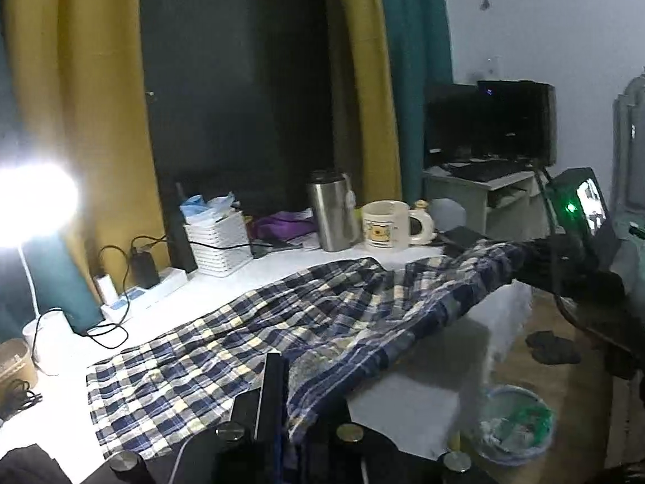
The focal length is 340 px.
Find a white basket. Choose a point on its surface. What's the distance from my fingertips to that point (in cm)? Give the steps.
Where the fingertips would meet: pixel (288, 365), depth ≈ 13.1 cm
White basket: pixel (228, 231), depth ≈ 67.7 cm
Ahead = object depth − fingertip depth = 67.7 − 13.1 = 54.6 cm
Right of the fingertips ≈ -12.1 cm
Down from the fingertips ≈ -12.3 cm
Straight-line distance = √(ahead² + right² + down²) = √(54.6² + (-12.1)² + (-12.3)²) = 57.3 cm
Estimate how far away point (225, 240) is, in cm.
67.8
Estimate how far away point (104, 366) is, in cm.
46.8
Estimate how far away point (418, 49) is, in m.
1.029
